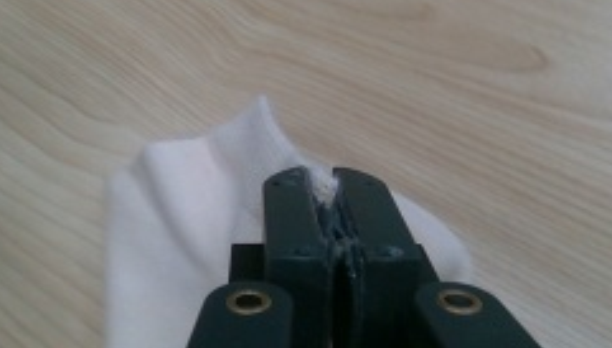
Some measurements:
What's the range from the camera to pixel <488, 161> (centimetres)? Return JSON. -> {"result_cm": 16.6}
Find which of pixel <590, 69> and pixel <199, 280> lies farther from the camera. Return JSON. -> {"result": "pixel <590, 69>"}
How far from the camera would you say pixel <133, 214> is (centimetres)? Return JSON. -> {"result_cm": 16.6}
Straight-line distance, pixel <67, 344> to pixel <133, 214> (centimetres)? Return JSON. -> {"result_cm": 4.1}
Determine whether pixel <67, 344> is positioned at a distance of less than 11 centimeters from the camera. Return JSON. -> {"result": false}
how far away is pixel <491, 69> from the camera in this shot
Report lengths in centimetres. Return JSON. -> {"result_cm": 18.2}
Quick check: how far is pixel <176, 252> from pixel <491, 69> (centimetres)? Return JSON. -> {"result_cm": 11.5}
What's the z-distance of pixel <176, 252> from the camera (centimetres)? Return JSON. -> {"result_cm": 15.9}
